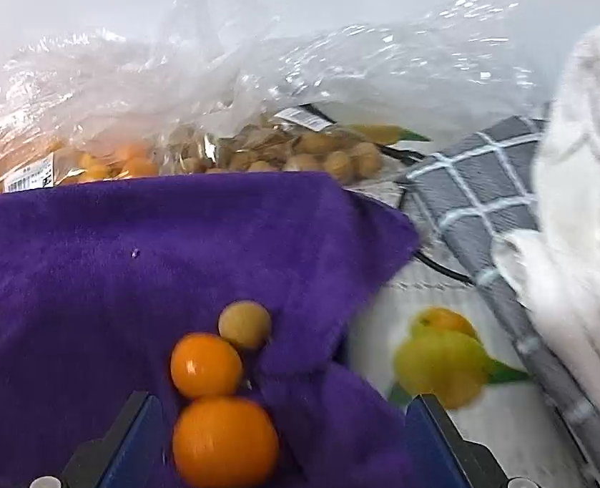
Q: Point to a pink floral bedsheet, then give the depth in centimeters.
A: I can't find the pink floral bedsheet in this picture.
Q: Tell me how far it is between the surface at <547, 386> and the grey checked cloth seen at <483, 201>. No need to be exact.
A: About 12 cm.
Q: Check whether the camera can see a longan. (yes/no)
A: Yes.
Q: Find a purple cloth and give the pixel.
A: <132, 258>
